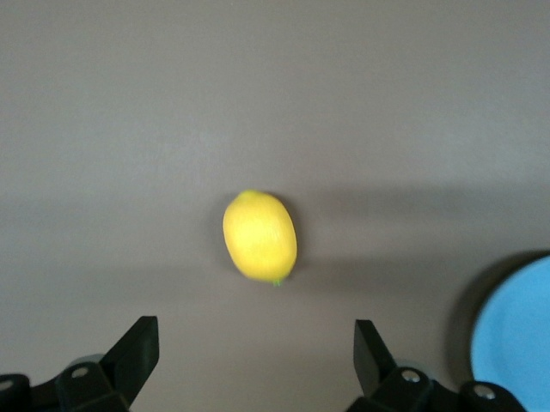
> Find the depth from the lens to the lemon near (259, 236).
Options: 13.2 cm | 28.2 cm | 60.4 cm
28.2 cm
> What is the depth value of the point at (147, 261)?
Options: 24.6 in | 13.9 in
13.9 in
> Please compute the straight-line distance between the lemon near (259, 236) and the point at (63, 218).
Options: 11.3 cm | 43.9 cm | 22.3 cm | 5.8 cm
22.3 cm
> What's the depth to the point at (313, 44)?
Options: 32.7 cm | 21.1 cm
32.7 cm
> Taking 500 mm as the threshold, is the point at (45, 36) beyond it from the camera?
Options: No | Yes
No
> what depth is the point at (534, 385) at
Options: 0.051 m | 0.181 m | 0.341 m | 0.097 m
0.341 m
